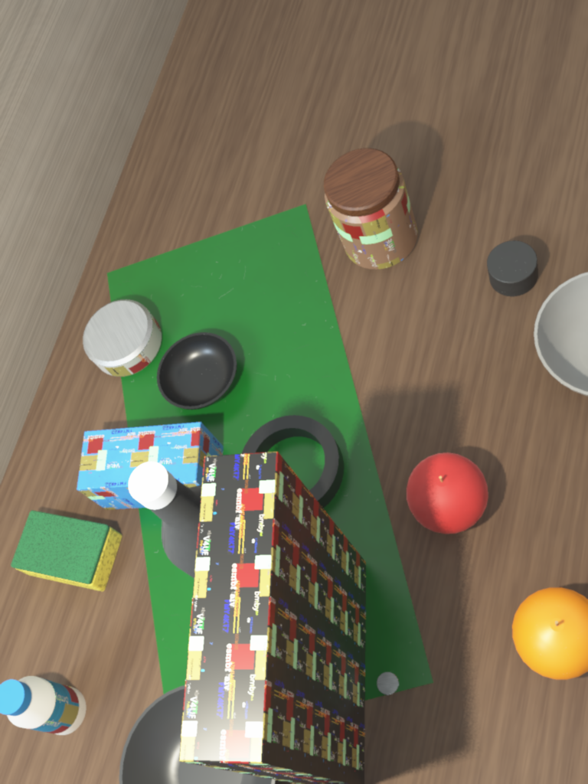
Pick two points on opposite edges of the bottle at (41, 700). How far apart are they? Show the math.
True size ~ 4.6 cm
Endpoints: (36, 730), (46, 680)
Size in pixels = sqrt((46 - 36)**2 + (730 - 680)**2) = 51 px
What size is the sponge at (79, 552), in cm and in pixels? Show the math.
True size ~ 10.1 cm
Endpoints: (20, 539), (114, 560)
Size in pixels = sqrt((114 - 20)**2 + (560 - 539)**2) = 96 px
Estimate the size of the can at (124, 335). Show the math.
True size ~ 8.3 cm
Endpoints: (96, 364), (149, 311)
Size in pixels = sqrt((149 - 96)**2 + (364 - 311)**2) = 75 px
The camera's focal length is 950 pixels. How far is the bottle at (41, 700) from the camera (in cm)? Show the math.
Distance from the camera = focal length * true size / size in pixels = 950 * 4.6 / 51 = 85.7 cm
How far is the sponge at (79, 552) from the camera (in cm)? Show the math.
Distance from the camera = focal length * true size / size in pixels = 950 * 10.1 / 96 = 99.9 cm
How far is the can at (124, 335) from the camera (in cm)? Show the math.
Distance from the camera = focal length * true size / size in pixels = 950 * 8.3 / 75 = 105.1 cm
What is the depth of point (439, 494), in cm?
85.8
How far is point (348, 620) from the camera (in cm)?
82.7
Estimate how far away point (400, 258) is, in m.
1.04
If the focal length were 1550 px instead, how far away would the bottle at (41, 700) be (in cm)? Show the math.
Distance from the camera = focal length * true size / size in pixels = 1550 * 4.6 / 51 = 139.8 cm
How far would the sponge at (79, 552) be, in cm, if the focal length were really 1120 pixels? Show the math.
Distance from the camera = focal length * true size / size in pixels = 1120 * 10.1 / 96 = 117.8 cm
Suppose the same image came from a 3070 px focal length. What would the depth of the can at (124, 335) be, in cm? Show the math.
Distance from the camera = focal length * true size / size in pixels = 3070 * 8.3 / 75 = 339.7 cm
